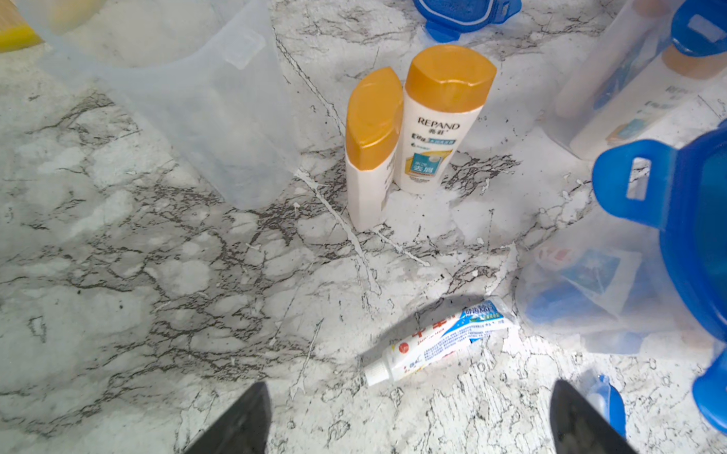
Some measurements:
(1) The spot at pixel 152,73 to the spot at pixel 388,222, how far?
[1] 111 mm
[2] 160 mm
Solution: [2] 160 mm
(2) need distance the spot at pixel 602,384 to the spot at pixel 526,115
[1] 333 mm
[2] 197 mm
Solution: [2] 197 mm
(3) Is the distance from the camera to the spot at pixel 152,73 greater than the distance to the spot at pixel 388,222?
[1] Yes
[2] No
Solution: [2] No
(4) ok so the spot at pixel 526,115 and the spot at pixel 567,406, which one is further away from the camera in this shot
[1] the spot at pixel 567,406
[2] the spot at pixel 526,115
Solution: [2] the spot at pixel 526,115
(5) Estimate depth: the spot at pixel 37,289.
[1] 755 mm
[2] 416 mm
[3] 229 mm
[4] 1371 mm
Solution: [3] 229 mm
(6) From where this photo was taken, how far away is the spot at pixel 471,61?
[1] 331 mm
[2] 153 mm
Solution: [2] 153 mm
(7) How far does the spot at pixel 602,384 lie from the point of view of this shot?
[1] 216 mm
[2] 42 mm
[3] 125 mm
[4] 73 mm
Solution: [1] 216 mm
